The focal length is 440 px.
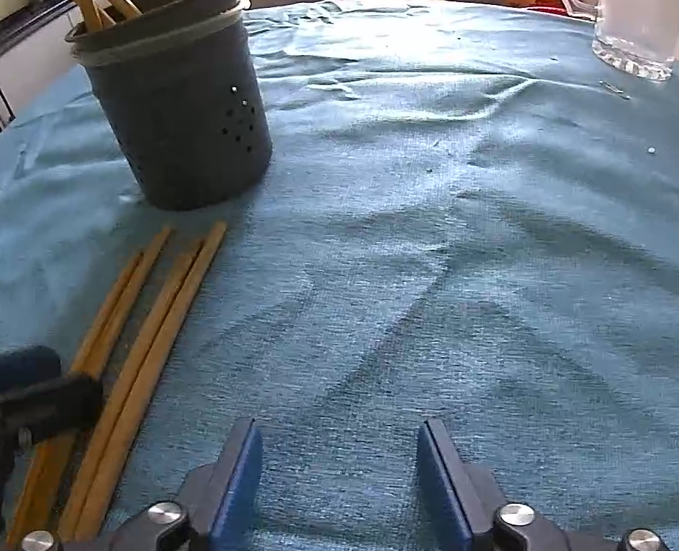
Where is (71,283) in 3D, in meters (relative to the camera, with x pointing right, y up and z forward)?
(-0.130, -0.001, 0.186)

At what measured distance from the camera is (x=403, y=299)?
15.7cm

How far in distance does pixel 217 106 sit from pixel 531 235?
14.3 cm

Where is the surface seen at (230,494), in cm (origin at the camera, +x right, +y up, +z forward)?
(-2.3, -4.6, 8.3)

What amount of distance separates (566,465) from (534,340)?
45 mm

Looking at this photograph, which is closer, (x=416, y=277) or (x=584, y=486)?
(x=584, y=486)

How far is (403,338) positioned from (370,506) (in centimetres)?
5.7

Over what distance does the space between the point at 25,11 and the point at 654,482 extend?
2047mm

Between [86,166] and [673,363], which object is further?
[86,166]

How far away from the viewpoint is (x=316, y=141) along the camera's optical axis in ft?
0.761

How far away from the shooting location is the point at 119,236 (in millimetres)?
203

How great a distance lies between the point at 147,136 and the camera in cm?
17.4

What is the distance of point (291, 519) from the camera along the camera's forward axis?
0.111 metres

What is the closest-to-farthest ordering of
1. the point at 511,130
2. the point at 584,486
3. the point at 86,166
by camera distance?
the point at 584,486 → the point at 511,130 → the point at 86,166

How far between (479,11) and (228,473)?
46.9 centimetres

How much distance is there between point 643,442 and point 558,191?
0.121m

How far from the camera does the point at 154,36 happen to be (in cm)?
13.8

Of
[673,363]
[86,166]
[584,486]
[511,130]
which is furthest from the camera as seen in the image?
[86,166]

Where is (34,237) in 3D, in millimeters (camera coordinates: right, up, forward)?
(-182, 27, 217)

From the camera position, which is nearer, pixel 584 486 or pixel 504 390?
pixel 584 486

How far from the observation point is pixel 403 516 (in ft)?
0.356

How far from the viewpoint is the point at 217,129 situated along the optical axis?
18.1 centimetres

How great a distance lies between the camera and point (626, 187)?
0.614 ft
